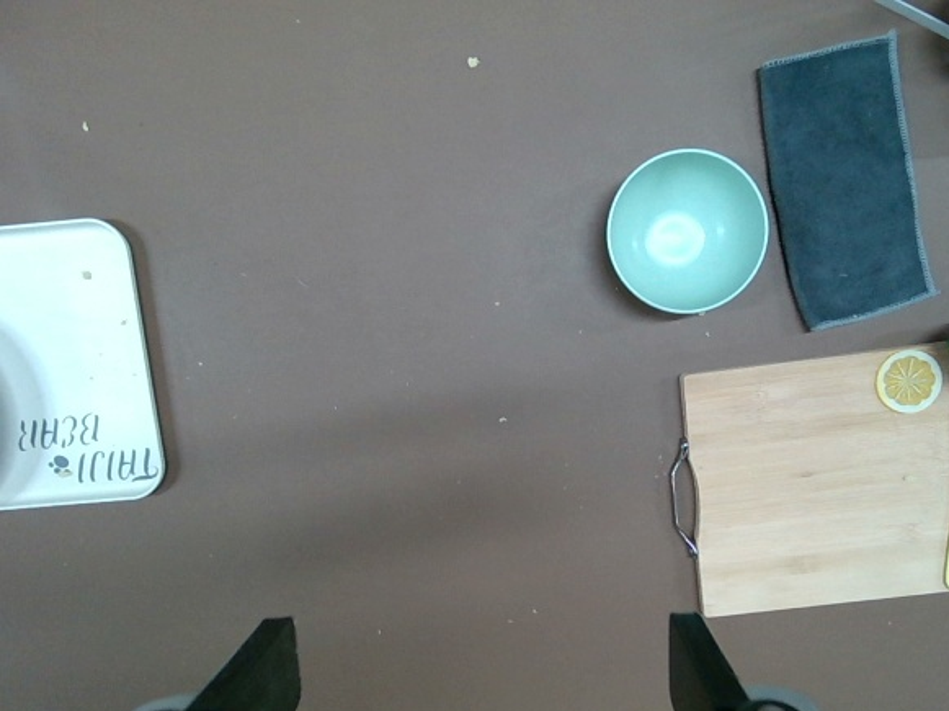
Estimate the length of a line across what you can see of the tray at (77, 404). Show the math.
True size ≈ 26.6 cm
Edges: (60, 221), (83, 502)
Size in the image = √((83 - 60)² + (502 - 221)²) = 282 px
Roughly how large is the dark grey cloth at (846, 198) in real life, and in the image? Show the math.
True size ≈ 23.6 cm
Edges: (823, 50), (866, 317)
Size in the image = √((866 - 823)² + (317 - 50)²) = 270 px
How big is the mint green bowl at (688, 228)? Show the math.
True size ≈ 13.5 cm
Edges: (688, 149), (688, 313)
Size in the image = 313 - 149 = 164 px
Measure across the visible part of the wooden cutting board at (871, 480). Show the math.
True size ≈ 23.5 cm
Edges: (858, 355), (883, 597)
Size in the image = √((883 - 858)² + (597 - 355)²) = 243 px
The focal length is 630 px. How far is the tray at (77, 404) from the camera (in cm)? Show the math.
Distance from the camera = focal length · true size / size in the image = 630 · 26.6 / 282 = 59.4 cm
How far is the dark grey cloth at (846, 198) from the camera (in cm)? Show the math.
Distance from the camera = focal length · true size / size in the image = 630 · 23.6 / 270 = 55.1 cm
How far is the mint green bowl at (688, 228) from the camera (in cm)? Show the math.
Distance from the camera = focal length · true size / size in the image = 630 · 13.5 / 164 = 51.9 cm
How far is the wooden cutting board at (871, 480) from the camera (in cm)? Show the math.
Distance from the camera = focal length · true size / size in the image = 630 · 23.5 / 243 = 60.9 cm
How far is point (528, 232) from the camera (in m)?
0.57
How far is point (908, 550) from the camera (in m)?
0.60
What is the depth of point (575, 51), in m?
0.55
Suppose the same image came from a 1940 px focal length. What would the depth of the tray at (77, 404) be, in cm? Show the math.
Distance from the camera = focal length · true size / size in the image = 1940 · 26.6 / 282 = 183.0 cm
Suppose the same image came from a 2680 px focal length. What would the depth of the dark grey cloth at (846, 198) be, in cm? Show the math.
Distance from the camera = focal length · true size / size in the image = 2680 · 23.6 / 270 = 234.3 cm
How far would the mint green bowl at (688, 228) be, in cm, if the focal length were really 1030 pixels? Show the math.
Distance from the camera = focal length · true size / size in the image = 1030 · 13.5 / 164 = 84.8 cm
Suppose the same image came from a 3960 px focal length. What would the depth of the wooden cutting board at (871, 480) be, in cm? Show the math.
Distance from the camera = focal length · true size / size in the image = 3960 · 23.5 / 243 = 383.0 cm
